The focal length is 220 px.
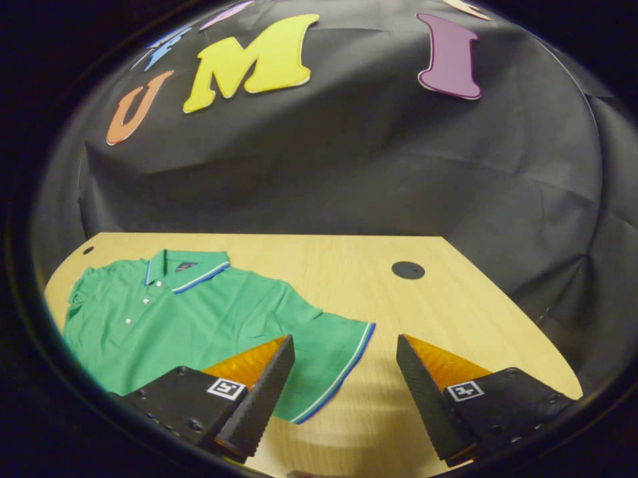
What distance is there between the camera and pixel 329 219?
0.463 meters

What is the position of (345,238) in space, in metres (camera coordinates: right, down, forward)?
(0.055, -0.001, 0.431)

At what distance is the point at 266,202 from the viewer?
45.9cm

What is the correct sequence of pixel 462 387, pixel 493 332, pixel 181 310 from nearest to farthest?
1. pixel 462 387
2. pixel 493 332
3. pixel 181 310

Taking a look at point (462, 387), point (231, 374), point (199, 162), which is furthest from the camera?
point (199, 162)

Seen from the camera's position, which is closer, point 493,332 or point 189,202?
point 493,332

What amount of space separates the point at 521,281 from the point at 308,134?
1.996 feet

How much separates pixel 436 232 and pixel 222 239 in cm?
48.7

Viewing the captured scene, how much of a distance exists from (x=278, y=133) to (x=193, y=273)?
32.8cm

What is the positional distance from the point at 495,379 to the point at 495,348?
0.157 meters

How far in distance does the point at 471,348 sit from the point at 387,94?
0.471 m

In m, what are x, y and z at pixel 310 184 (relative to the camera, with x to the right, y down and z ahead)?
(-0.021, -0.127, 0.428)

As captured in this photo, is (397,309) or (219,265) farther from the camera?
(219,265)

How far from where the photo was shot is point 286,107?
0.338 meters

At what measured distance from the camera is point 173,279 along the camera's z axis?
26.7cm

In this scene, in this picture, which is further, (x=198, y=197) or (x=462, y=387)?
(x=198, y=197)

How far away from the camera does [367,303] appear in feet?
0.793

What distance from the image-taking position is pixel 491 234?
1.186 feet

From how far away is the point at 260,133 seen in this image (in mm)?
373

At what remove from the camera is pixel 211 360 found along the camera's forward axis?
0.152m

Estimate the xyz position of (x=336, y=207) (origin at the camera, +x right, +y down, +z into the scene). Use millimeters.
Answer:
(36, -76, 446)

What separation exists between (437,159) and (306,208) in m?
0.302

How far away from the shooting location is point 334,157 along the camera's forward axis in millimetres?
390
